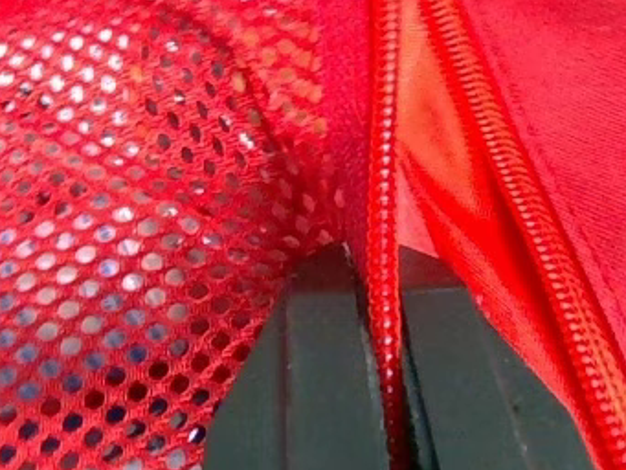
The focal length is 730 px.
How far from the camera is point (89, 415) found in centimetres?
9.7

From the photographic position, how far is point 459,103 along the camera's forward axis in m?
0.10

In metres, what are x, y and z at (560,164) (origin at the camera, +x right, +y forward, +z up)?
(0.034, 0.101, 0.010)

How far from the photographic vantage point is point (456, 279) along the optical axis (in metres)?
0.07

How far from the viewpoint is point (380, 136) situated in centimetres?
8.8

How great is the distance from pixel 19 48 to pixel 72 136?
0.84 inches

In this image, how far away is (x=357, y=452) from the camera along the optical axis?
6.0cm

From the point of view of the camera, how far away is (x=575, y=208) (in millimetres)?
99

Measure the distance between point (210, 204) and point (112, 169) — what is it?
0.65 inches

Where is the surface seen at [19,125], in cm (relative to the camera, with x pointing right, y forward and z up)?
(-4.6, 11.3, 1.7)

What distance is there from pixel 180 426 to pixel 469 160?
0.05 m

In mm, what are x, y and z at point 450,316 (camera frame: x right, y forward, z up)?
(13, 70, -8)

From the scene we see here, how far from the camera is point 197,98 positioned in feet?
0.35

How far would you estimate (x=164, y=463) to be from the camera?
93 millimetres

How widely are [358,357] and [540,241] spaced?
0.04m

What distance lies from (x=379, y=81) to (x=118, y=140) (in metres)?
0.04

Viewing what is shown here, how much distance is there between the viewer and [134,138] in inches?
4.26

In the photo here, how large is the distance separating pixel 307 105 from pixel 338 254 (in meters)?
0.03
